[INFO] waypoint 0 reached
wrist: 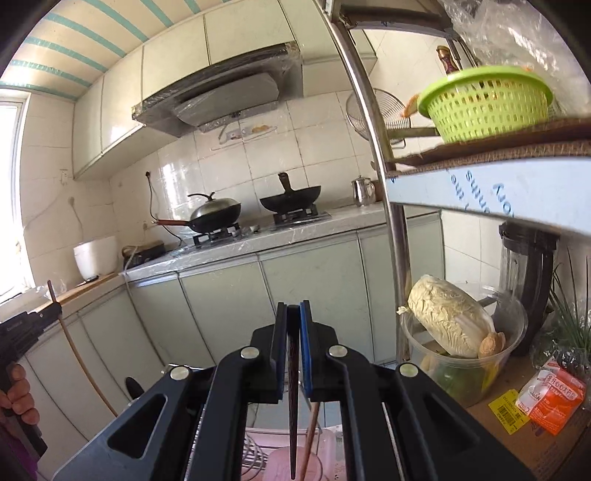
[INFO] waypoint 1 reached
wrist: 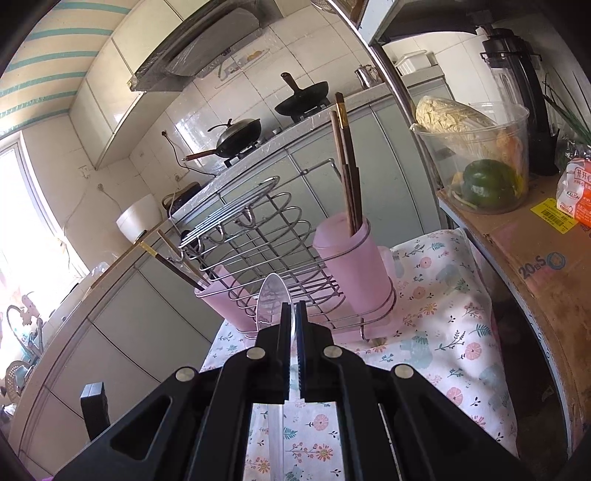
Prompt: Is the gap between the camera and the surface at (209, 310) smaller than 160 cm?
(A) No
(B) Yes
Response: B

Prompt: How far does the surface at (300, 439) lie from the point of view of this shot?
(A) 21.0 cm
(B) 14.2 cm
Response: A

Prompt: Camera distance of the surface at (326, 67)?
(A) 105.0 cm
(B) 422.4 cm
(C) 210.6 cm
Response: A

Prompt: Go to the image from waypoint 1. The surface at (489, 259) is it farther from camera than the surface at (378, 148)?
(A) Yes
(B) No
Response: B

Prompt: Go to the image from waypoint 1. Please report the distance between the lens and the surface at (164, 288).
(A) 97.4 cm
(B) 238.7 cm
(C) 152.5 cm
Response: A

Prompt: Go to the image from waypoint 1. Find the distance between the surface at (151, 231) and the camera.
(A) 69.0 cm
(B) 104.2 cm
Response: B

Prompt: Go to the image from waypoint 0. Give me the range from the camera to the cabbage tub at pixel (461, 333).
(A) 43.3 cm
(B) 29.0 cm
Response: B

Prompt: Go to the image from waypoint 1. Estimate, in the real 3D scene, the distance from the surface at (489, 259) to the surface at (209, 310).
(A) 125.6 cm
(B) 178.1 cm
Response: A

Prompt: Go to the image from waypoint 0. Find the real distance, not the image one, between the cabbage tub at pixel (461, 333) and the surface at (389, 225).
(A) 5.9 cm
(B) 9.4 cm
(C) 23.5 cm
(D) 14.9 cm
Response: C

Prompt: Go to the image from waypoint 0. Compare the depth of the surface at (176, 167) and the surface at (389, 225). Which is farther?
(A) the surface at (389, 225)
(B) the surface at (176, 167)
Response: B

